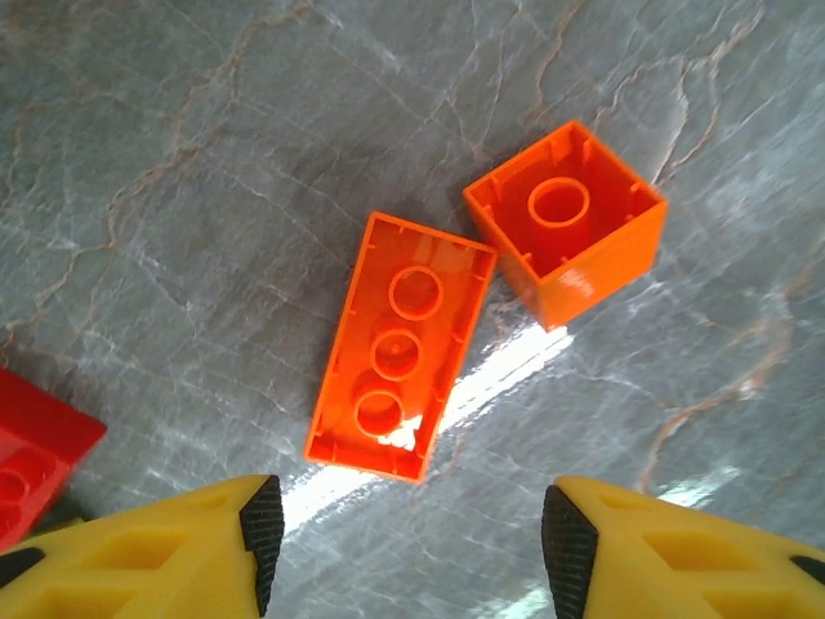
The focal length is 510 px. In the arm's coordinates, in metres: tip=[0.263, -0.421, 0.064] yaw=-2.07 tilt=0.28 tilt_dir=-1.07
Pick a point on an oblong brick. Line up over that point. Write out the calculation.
Oblong brick: at (398, 346)
Where the gripper would land: (392, 417)
Offset right in the picture ≈ 0.003 m
Offset up in the picture ≈ 0.018 m
Picture right, in the arm's axes = (cos(yaw), sin(yaw)) = (cos(-2.07), sin(-2.07)) = (-0.479, -0.878)
Picture up, in the arm's axes = (-sin(yaw), cos(yaw)) = (0.878, -0.479)
Move = offset right × picture right + offset up × picture up = 0.003 × (-0.479, -0.878) + 0.018 × (0.878, -0.479) = (0.014, -0.011) m
Target = tip + move = (0.263, -0.421) + (0.014, -0.011) = (0.277, -0.432) m
Distance to move = √(0.014² + (-0.011)²) = 0.018 m
Lined up already (within 0.02 m)? 0.018 < 0.02, so yes
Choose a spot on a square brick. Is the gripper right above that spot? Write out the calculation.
Square brick: at (567, 221)
Where the gripper would land: (392, 417)
Offset right in the picture ≈ 0.038 m
Offset up in the picture ≈ 0.048 m
Picture right, in the arm's axes = (cos(yaw), sin(yaw)) = (cos(-2.07), sin(-2.07)) = (-0.479, -0.878)
Picture up, in the arm's axes = (-sin(yaw), cos(yaw)) = (0.878, -0.479)
Move = offset right × picture right + offset up × picture up = 0.038 × (-0.479, -0.878) + 0.048 × (0.878, -0.479) = (0.024, -0.056) m
Target = tip + move = (0.263, -0.421) + (0.024, -0.056) = (0.287, -0.477) m
Distance to move = √(0.024² + (-0.056)²) = 0.061 m
Lined up (within 0.02 m)? 0.061 ≥ 0.02, so no
